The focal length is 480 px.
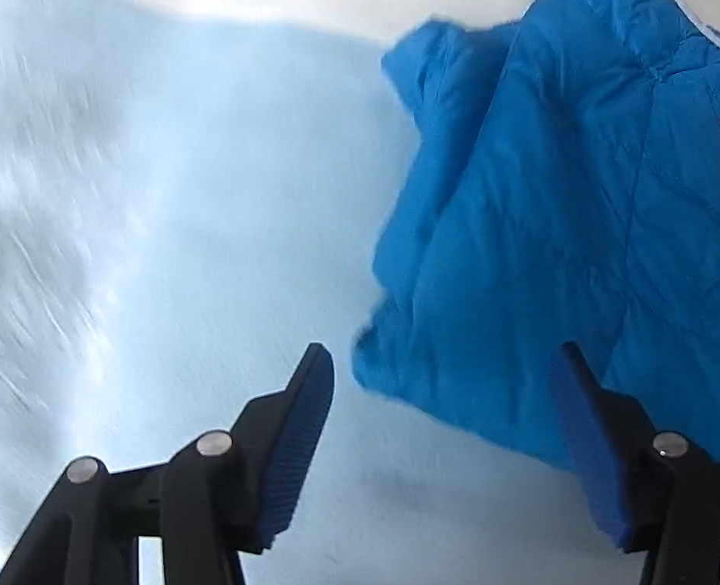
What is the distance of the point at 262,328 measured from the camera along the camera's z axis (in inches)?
7.35

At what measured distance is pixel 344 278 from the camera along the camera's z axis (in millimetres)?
191

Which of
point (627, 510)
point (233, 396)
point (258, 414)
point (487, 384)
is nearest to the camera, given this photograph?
point (627, 510)

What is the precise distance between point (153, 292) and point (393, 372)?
0.109 metres

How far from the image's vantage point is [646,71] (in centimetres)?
16.5

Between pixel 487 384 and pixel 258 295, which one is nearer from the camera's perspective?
pixel 487 384

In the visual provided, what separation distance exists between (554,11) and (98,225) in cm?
22.9

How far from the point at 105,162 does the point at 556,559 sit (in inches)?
10.70

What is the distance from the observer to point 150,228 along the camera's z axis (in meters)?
0.196

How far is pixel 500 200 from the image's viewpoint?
14.3 cm

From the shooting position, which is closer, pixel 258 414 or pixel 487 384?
pixel 258 414

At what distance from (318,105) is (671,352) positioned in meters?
0.184

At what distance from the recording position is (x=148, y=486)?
7.7 cm

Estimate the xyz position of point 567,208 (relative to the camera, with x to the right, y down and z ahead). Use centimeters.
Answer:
(6.7, -2.7, 14.1)

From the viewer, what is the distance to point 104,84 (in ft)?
0.705

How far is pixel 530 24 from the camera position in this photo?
16.9cm

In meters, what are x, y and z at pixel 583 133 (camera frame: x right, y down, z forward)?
(0.082, -0.059, 0.155)

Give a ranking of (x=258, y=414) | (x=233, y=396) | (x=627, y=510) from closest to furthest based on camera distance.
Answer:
(x=627, y=510)
(x=258, y=414)
(x=233, y=396)

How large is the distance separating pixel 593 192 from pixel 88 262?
213 millimetres

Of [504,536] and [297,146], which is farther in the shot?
[297,146]

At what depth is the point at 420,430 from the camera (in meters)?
0.176

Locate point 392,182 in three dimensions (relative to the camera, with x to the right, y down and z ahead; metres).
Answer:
(0.014, -0.048, 0.202)

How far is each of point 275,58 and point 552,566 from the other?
0.268 m
